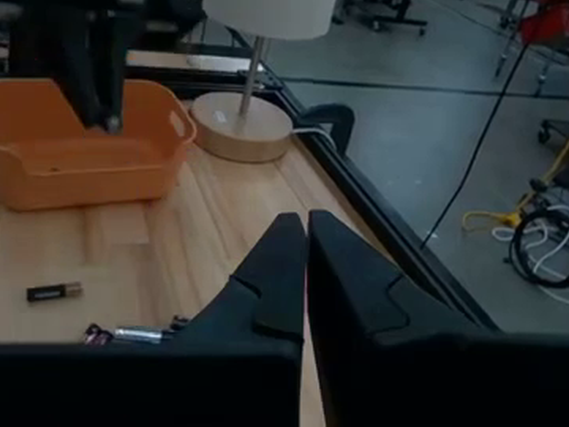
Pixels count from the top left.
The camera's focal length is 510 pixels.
For the fingers to line up with the orange tray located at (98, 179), the hand should shift 5.9 inches to the left.
